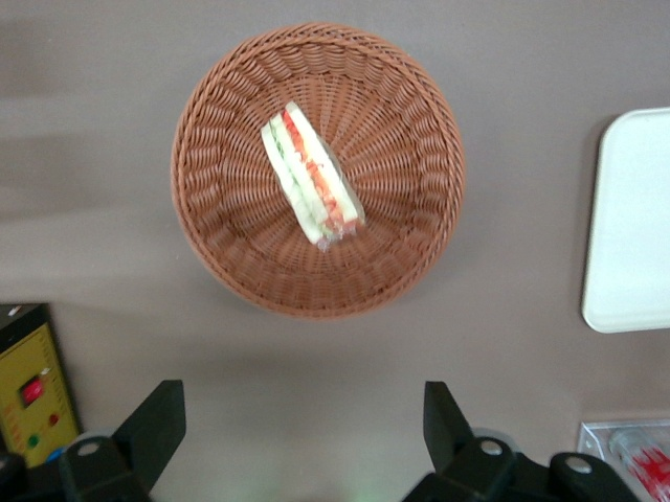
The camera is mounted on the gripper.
Prompt: Treating the image as a 2D array with row 0 at the bottom, is the plastic-wrapped triangular white-bread sandwich in a lower-numbered row than the basket weave?
Response: Yes.

Prompt: Suppose a drawer is sized exactly for the basket weave. Could the plastic-wrapped triangular white-bread sandwich go in it?
Response: Yes.

